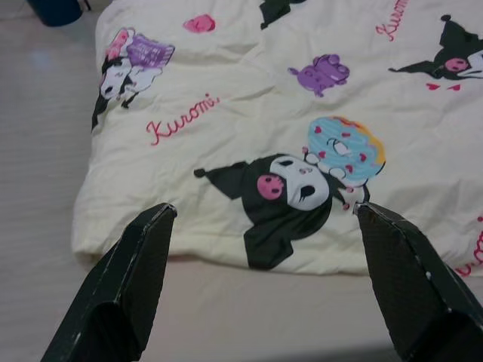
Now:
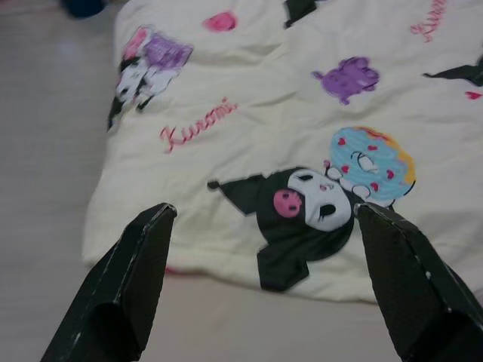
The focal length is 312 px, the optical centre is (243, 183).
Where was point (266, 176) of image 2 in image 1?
[249, 162]
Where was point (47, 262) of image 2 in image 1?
[30, 267]
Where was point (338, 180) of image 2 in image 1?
[316, 164]
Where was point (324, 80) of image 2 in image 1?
[300, 75]
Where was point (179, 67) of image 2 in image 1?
[162, 66]
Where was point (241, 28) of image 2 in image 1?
[220, 29]
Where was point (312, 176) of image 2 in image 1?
[292, 162]
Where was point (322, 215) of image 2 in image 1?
[303, 196]
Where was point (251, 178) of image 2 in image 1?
[235, 165]
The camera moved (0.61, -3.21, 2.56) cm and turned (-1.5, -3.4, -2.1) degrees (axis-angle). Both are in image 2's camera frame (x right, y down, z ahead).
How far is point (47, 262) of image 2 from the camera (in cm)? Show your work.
In image 1: (30, 267)
Lens distortion: small
Without the rotation = (30, 267) rotated by (1.5, 3.4, 2.1) degrees = (55, 248)
Parallax in y = 248 - 262 = -14 px
Pixels from centre = 248 - 183 = 65 px
Depth = (focal length * move down - pixels from centre * move ahead) / parallax = (312 * (-3.21) - 65 * 2.56) / (-14) = (-1001.52 - 166.4) / (-14) = -1167.92 / (-14) = 83.4 cm
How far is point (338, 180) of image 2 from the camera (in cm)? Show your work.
In image 1: (316, 164)
Lens distortion: small
Without the rotation = (316, 164) rotated by (1.5, 3.4, 2.1) degrees = (337, 158)
Parallax in y = 158 - 180 = -22 px
Pixels from centre = 158 - 183 = -25 px
Depth = (focal length * move down - pixels from centre * move ahead) / parallax = (312 * (-3.21) - (-25) * 2.56) / (-22) = (-1001.52 - (-64)) / (-22) = -937.52 / (-22) = 42.6 cm
